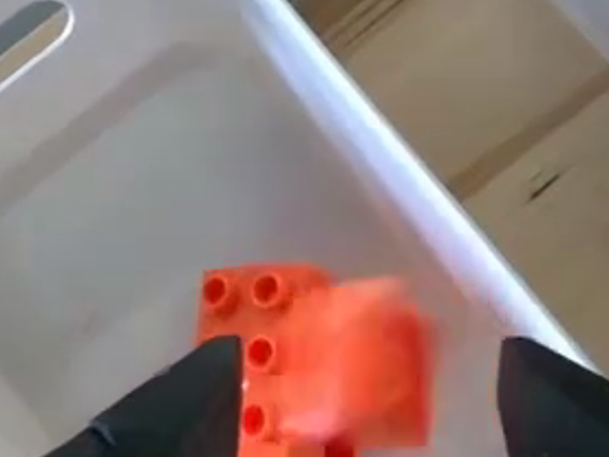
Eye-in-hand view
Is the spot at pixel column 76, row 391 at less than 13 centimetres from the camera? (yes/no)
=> No
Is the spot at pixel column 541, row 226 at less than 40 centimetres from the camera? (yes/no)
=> Yes
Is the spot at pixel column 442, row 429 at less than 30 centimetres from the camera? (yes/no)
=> Yes
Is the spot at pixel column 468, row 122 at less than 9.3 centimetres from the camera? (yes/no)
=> No
